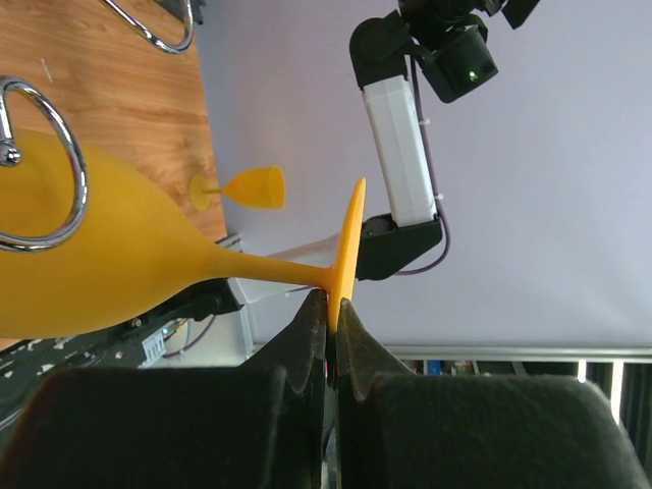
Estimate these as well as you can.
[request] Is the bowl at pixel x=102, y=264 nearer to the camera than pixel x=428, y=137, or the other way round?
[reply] the bowl at pixel x=102, y=264
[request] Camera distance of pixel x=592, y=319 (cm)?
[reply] 81.8 centimeters
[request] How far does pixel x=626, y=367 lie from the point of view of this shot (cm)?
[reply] 315.8 centimeters
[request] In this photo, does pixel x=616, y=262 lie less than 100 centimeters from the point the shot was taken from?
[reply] yes
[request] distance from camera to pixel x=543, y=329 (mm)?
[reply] 848 millimeters
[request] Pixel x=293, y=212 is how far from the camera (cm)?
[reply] 91.3 centimeters
